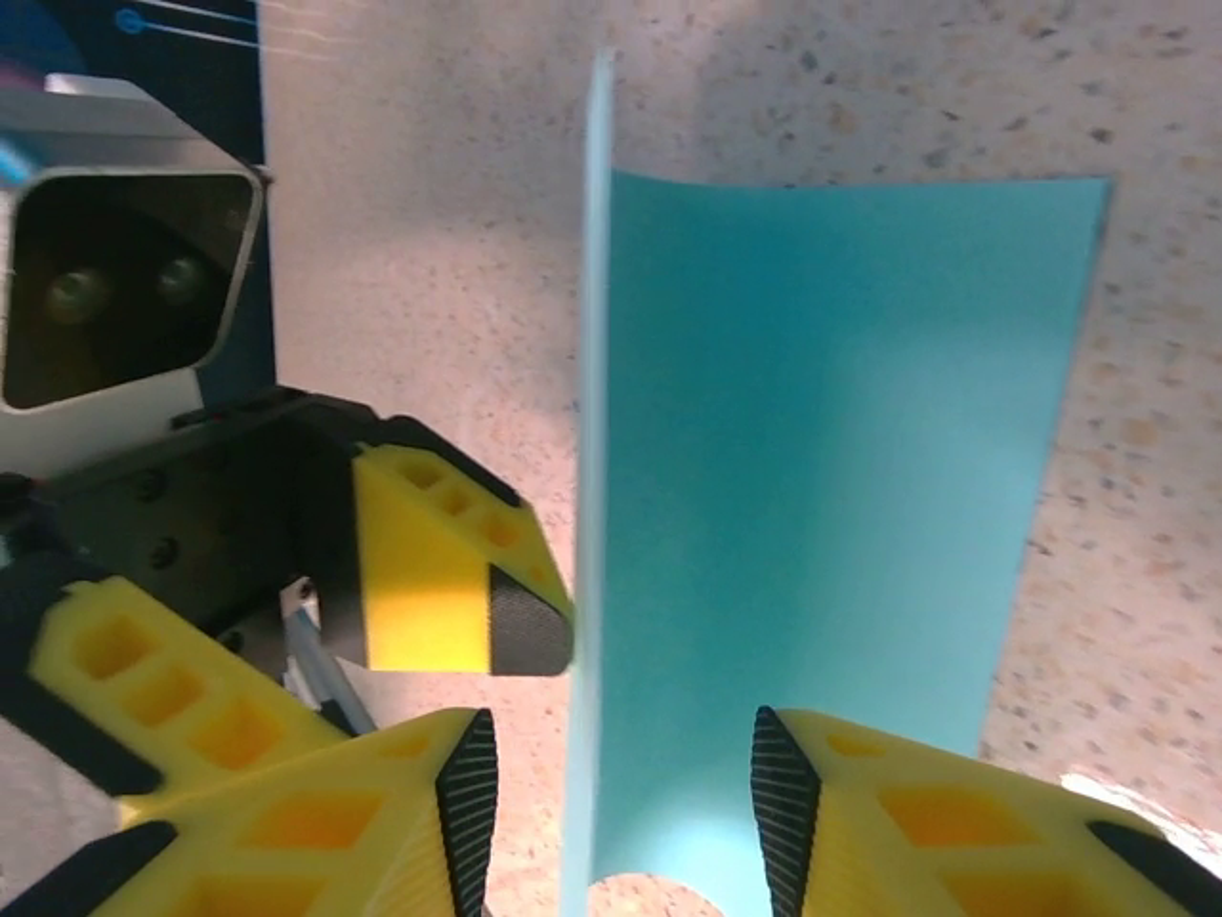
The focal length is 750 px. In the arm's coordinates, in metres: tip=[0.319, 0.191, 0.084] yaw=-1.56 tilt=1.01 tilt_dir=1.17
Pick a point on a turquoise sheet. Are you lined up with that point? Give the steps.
Turquoise sheet: at (821, 400)
Spot straight below the gripper: (976, 623)
Error right in the image ≈ -0.037 m
Error up in the image ≈ 0.040 m
Image right, in the arm's axes = (cos(yaw), sin(yaw)) = (cos(-1.56), sin(-1.56)) = (0.011, -1.000)
Image up, in the arm's axes = (-sin(yaw), cos(yaw)) = (1.000, 0.011)
Move = error right × image right + error up × image up = -0.037 × (0.011, -1.000) + 0.040 × (1.000, 0.011) = (0.040, 0.037) m
Target = tip + move = (0.319, 0.191) + (0.040, 0.037) = (0.359, 0.228) m
Distance to move = √(0.040² + 0.037²) = 0.054 m
Lined up (within 0.02 m)? 0.054 ≥ 0.02, so no
